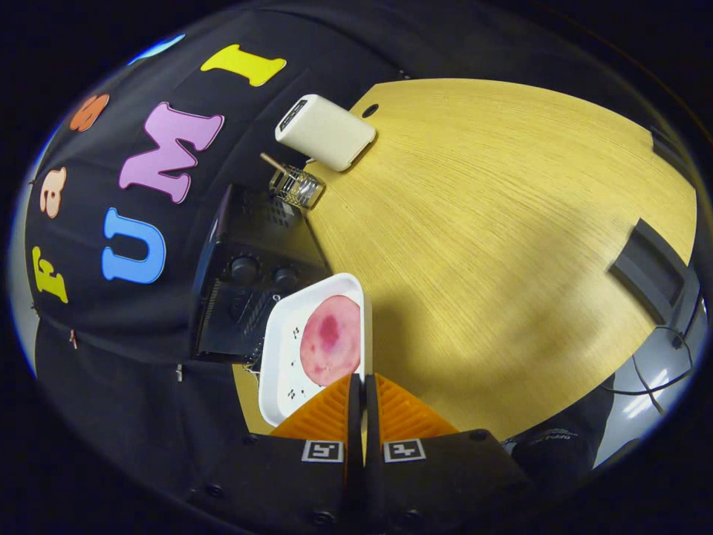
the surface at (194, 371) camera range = 31 inches.
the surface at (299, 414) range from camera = 4 inches.
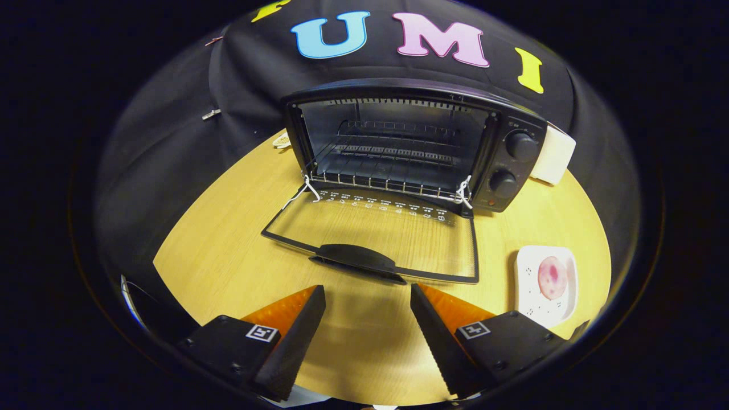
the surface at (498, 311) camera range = 6 inches.
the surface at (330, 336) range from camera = 6 inches.
